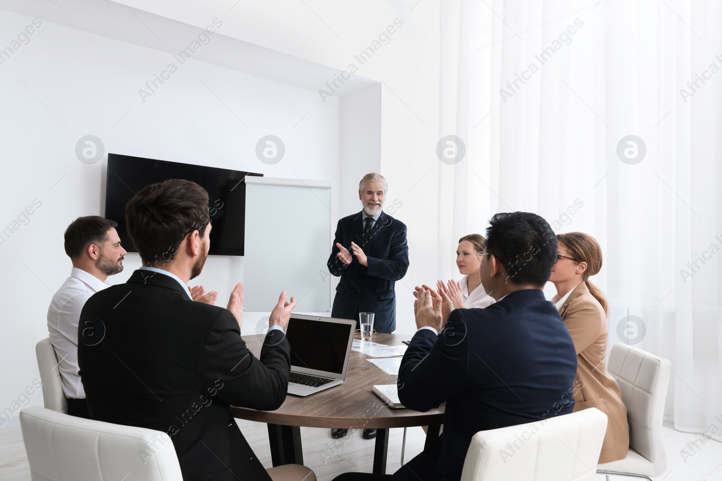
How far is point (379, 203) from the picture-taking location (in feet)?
11.5

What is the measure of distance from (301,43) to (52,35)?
2017mm

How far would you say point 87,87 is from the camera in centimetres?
381

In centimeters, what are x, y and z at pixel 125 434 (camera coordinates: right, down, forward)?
(-49, 41, 100)

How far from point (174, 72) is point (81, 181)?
1280 mm

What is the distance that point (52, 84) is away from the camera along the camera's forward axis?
363 cm

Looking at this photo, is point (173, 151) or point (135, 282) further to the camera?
point (173, 151)

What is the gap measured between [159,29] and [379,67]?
2.23m

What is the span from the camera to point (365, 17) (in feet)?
16.4

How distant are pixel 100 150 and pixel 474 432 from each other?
3755mm

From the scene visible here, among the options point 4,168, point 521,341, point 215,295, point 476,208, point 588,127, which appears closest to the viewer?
point 521,341

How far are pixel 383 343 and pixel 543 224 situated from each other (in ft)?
4.72

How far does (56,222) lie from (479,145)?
3923 millimetres

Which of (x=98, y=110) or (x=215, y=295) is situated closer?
(x=215, y=295)

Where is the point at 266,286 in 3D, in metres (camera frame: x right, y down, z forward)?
(-0.91, 0.45, 4.62)

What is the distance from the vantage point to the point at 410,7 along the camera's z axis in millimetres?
5332

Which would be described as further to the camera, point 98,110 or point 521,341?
point 98,110

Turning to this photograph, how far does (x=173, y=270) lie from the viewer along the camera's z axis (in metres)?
1.32

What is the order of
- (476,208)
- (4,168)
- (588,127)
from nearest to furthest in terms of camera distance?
(4,168) → (588,127) → (476,208)

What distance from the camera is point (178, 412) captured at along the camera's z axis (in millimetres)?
1179

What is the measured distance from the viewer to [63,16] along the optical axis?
3568mm

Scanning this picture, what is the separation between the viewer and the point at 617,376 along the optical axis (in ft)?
6.95

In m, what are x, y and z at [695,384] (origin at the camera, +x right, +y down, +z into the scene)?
(2.45, 1.06, 3.51)
